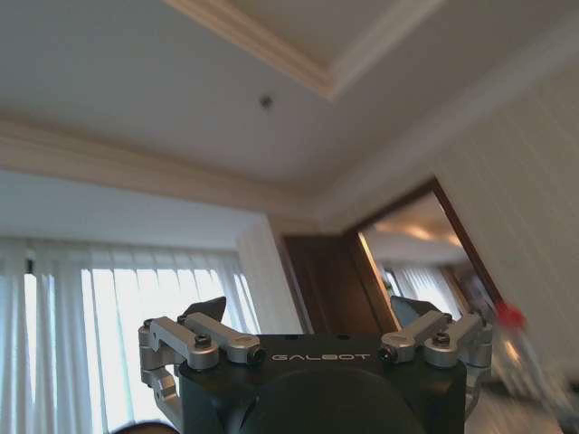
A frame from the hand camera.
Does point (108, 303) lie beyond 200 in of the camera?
no
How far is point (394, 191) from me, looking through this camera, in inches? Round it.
Looks like 108 in.
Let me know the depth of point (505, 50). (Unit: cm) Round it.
Somewhere near 210 cm.
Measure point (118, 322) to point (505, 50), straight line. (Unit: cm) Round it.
Just about 299 cm.
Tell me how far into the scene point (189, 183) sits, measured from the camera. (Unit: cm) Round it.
Its depth is about 229 cm.
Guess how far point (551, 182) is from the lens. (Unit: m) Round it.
Point (551, 182) sits about 2.03 m away.
